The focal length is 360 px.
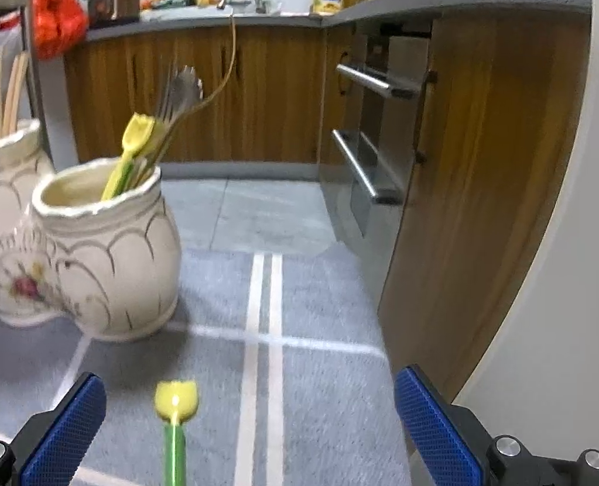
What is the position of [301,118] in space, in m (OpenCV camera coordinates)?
(0.018, -0.566, 1.575)

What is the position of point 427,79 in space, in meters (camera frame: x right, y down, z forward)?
(0.200, -0.249, 0.487)

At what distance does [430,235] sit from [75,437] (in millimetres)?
529

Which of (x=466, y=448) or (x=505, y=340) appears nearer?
(x=466, y=448)

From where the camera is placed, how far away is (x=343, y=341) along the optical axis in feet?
0.740

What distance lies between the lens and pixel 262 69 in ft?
4.720

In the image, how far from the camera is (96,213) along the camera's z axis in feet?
0.521

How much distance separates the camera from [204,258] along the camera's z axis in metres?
0.285

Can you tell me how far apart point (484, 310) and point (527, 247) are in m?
0.101

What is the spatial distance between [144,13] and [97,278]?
213.7 centimetres

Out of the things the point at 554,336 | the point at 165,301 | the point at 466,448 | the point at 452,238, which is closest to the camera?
the point at 466,448

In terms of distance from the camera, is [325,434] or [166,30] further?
[166,30]

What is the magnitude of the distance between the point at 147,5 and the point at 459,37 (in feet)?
6.692

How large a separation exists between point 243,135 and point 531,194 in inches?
57.39

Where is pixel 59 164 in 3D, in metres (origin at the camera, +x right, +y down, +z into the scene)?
(-1.109, -0.401, 1.400)

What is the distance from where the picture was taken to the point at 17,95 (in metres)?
0.189

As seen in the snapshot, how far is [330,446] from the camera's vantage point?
16.2 cm

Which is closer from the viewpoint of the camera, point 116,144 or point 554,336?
point 554,336

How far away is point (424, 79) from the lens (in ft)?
1.639

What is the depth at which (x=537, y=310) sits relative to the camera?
0.156 meters

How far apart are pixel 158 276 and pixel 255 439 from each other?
4.20 inches

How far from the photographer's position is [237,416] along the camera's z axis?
0.173 meters

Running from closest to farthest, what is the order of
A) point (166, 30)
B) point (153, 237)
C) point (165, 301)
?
point (153, 237), point (165, 301), point (166, 30)
